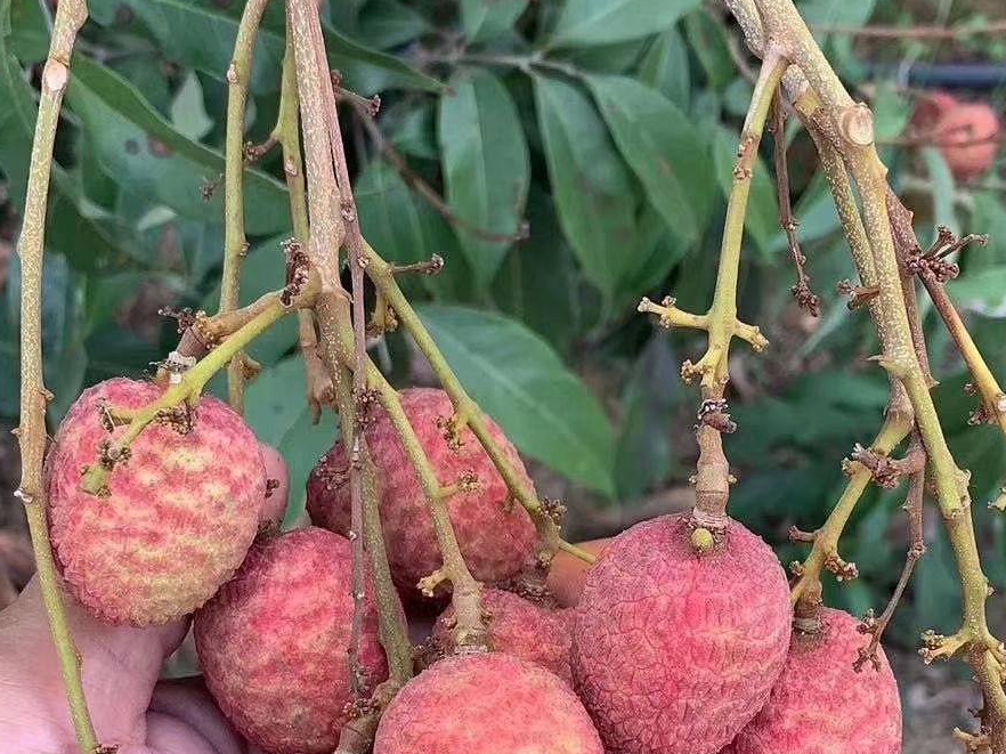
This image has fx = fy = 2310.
> Camera-to-lychee stem at column 235, row 151 range?
A. 0.202 m B. 0.346 m
B
